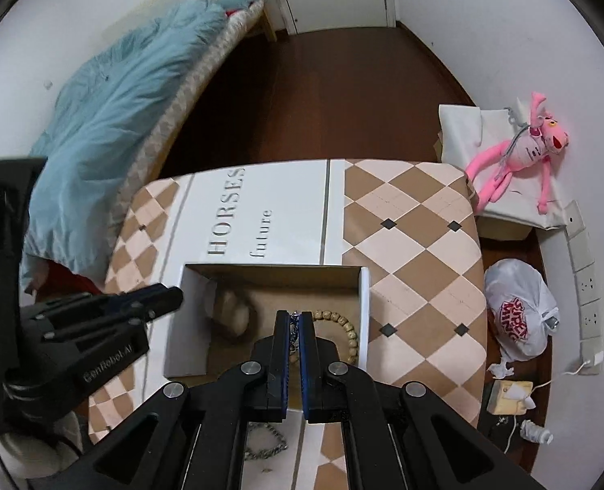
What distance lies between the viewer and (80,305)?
0.405ft

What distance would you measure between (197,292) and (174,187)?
23.0 cm

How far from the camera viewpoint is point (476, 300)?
0.730ft

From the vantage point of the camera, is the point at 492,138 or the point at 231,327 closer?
the point at 231,327

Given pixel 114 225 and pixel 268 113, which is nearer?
pixel 114 225

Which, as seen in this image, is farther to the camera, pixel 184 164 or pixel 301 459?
pixel 184 164

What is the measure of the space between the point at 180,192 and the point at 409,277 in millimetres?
365

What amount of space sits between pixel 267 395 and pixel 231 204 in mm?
307

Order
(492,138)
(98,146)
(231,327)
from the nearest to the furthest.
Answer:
1. (231,327)
2. (98,146)
3. (492,138)

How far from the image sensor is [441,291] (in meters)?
0.237

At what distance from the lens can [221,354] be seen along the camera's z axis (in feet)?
0.846

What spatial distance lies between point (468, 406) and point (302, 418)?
0.181 m

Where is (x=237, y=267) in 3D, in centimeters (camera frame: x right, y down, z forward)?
(-6.3, 2.1, 23.6)

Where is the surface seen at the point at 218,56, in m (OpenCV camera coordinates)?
(-0.333, -0.782, 0.766)

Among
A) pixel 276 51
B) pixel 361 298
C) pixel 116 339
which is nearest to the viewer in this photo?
pixel 116 339

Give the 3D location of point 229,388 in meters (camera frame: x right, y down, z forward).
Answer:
(-0.022, 0.043, 0.063)

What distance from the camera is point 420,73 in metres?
1.069

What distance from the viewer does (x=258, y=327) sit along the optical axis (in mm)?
262

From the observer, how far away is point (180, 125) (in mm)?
615

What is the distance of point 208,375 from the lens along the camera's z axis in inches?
9.74

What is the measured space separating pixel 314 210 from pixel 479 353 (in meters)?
0.259

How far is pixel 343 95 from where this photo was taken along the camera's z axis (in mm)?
1069

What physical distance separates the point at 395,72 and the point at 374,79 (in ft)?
0.558
